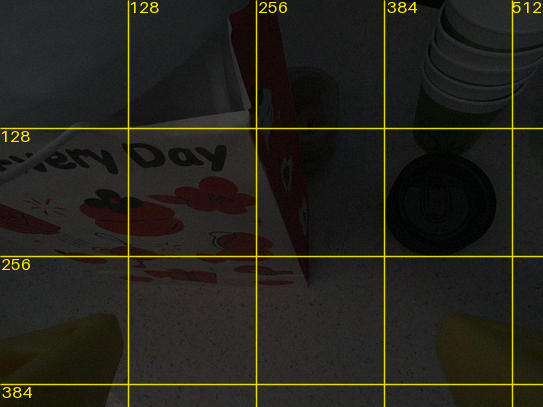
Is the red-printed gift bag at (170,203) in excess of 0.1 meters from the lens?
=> Yes.
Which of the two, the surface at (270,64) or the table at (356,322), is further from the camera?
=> table at (356,322)
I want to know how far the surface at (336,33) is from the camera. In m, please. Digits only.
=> 0.506
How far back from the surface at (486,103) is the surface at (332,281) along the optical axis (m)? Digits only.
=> 0.062
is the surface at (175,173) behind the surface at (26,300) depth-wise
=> No.
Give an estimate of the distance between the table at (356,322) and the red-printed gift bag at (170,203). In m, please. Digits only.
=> 0.229
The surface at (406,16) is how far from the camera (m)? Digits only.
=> 0.499
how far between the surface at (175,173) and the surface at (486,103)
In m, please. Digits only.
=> 0.272
